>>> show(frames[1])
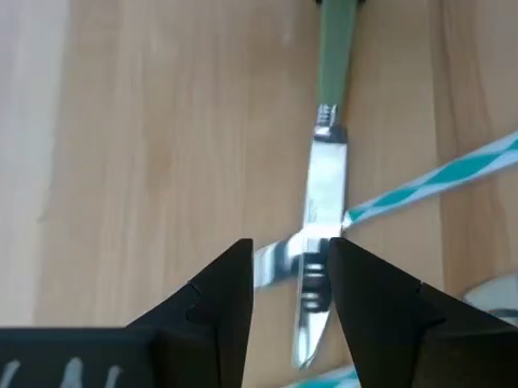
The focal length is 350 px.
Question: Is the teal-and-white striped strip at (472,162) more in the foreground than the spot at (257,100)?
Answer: Yes

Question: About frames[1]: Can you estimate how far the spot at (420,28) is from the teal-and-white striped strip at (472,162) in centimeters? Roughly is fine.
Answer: ~7 cm

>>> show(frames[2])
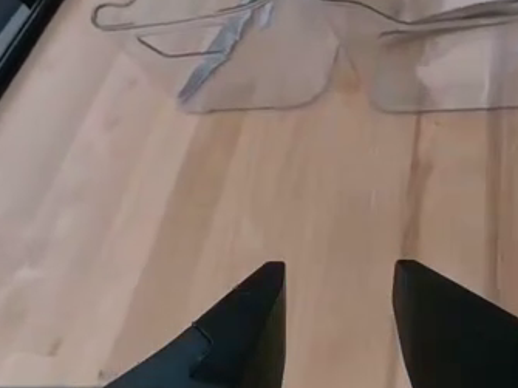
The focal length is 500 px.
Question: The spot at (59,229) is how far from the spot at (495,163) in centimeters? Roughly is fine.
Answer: ~35 cm

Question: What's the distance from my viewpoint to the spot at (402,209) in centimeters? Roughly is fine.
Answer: ~31 cm

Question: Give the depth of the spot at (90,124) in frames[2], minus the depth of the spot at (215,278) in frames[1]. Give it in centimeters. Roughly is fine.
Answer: 43 cm

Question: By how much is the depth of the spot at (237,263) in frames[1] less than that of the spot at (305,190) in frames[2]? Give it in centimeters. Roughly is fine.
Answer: 27 cm

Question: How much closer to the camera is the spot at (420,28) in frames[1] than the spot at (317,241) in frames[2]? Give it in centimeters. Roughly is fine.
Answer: 15 cm

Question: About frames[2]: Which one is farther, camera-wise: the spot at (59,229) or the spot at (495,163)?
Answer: The spot at (59,229)

